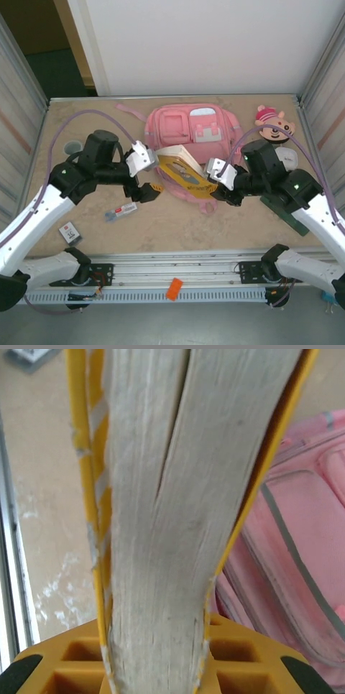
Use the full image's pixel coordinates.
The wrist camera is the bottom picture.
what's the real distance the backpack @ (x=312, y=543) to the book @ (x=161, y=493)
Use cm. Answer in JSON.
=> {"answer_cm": 32.5}
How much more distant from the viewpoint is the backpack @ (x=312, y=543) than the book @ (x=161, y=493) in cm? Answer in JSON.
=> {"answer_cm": 28.0}
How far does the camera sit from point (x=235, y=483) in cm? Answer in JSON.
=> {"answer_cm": 5.0}
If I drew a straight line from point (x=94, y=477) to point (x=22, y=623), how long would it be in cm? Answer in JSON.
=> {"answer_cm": 33.2}
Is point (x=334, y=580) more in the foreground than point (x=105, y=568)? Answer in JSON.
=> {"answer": false}
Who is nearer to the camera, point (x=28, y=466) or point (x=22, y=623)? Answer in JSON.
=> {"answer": "point (x=22, y=623)"}
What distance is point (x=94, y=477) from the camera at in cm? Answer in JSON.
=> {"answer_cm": 5.0}
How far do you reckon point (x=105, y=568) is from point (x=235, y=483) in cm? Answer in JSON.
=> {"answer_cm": 2.9}
